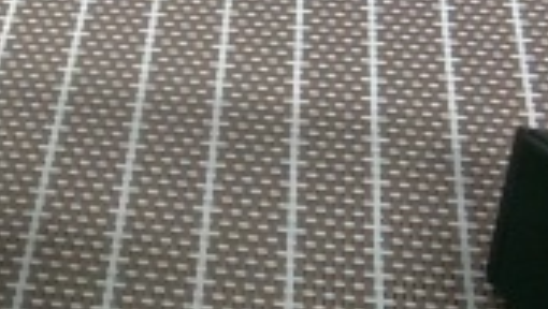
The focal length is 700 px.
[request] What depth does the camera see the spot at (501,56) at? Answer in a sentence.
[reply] The distance between the lens and the spot at (501,56) is 12.8 cm.
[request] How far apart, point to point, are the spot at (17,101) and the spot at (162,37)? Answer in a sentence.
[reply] The vector from the spot at (17,101) to the spot at (162,37) has a length of 2.7 cm.
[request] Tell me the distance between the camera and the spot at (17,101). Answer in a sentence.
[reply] The spot at (17,101) is at a depth of 11.1 cm.
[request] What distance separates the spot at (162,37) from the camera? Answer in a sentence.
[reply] In this image, the depth of the spot at (162,37) is roughly 12.1 cm.
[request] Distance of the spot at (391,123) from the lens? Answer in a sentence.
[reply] In this image, the depth of the spot at (391,123) is roughly 11.9 cm.
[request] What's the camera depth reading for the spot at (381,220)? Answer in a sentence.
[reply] As far as I can tell, the spot at (381,220) is 11.1 cm from the camera.
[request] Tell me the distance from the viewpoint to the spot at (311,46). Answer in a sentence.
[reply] The distance from the camera to the spot at (311,46) is 12.4 cm.
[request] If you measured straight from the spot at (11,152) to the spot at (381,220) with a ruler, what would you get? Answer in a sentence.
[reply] The Euclidean distance from the spot at (11,152) to the spot at (381,220) measures 5.8 cm.
